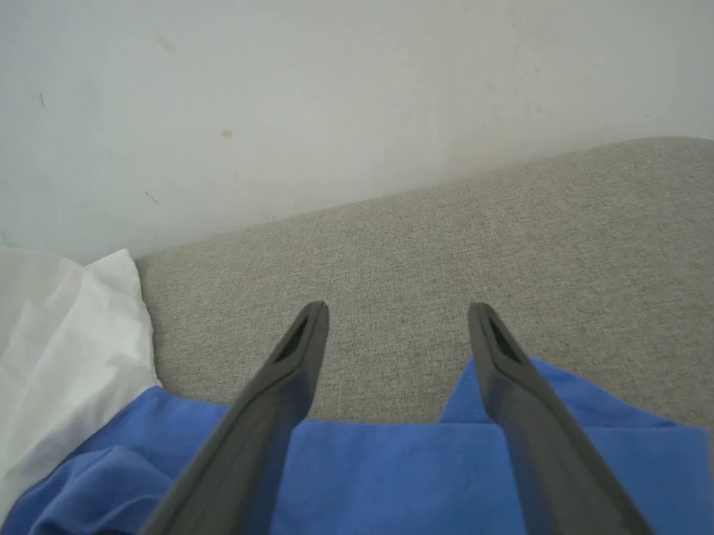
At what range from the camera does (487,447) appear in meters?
0.133

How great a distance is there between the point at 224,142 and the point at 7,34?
19.1 centimetres

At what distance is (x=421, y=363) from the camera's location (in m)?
0.175

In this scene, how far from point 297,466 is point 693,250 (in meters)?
0.227

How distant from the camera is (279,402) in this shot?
7.9 cm

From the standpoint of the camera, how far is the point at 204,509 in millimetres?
59

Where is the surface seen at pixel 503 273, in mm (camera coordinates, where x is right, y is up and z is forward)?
(83, -3, 203)

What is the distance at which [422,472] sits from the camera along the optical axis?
136 millimetres

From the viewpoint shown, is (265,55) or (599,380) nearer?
(599,380)

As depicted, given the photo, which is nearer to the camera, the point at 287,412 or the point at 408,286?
the point at 287,412

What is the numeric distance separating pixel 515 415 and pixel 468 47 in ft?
1.124

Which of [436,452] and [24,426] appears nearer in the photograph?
[436,452]

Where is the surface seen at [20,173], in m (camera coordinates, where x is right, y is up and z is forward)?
(-0.369, 0.103, 0.431)

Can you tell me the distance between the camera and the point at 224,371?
20.7 centimetres

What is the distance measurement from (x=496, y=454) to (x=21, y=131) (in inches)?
20.25

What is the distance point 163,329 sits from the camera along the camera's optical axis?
0.250 meters

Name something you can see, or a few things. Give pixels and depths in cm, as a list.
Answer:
- blue sleeve (387, 476): 13.9 cm

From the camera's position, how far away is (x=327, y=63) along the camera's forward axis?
1.101ft
